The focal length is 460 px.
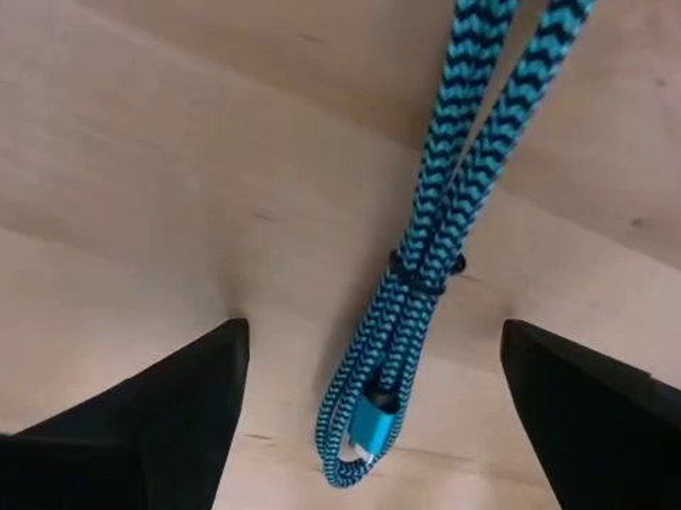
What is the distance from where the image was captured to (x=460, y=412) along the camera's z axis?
0.12 m

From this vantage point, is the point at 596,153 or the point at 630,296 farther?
the point at 630,296

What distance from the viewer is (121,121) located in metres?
0.07

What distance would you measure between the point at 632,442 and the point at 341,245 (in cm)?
5.6

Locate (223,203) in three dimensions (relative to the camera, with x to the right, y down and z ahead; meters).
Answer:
(-0.021, -0.009, 0.081)

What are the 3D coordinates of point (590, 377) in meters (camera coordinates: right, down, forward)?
(0.042, 0.020, 0.077)

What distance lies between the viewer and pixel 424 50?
6.8 cm

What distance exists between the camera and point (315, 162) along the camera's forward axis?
0.253 ft

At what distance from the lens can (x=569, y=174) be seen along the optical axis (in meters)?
0.08

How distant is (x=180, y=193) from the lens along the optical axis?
7.9 centimetres

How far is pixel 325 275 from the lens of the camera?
0.09 m

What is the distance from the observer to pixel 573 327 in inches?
4.13

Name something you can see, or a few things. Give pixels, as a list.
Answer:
- teal braided cable [433,241]

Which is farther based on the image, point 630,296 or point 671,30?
point 630,296

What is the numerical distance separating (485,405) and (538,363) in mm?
35

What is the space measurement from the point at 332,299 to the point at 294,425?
0.05 m

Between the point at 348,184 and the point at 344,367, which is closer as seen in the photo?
the point at 348,184

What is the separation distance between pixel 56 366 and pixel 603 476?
0.11 metres
